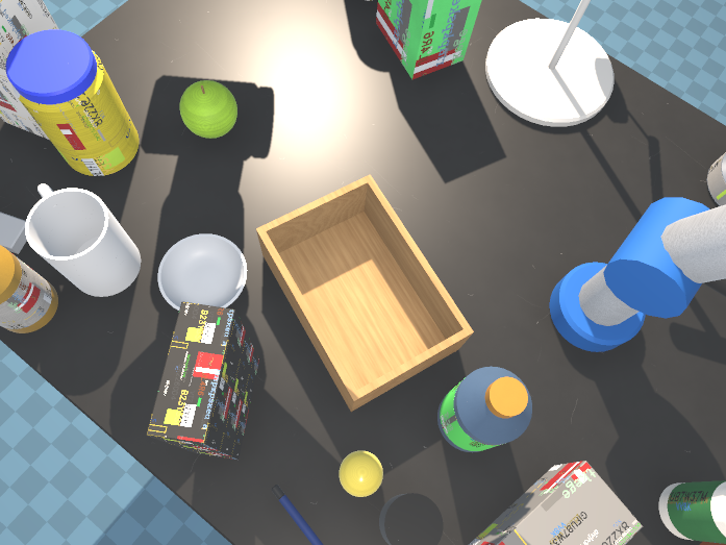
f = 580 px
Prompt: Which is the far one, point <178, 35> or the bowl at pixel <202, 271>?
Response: point <178, 35>

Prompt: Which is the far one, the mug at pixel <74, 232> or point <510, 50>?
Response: point <510, 50>

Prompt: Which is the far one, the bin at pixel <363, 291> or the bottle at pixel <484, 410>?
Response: bin

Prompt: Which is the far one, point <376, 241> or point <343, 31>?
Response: point <343, 31>

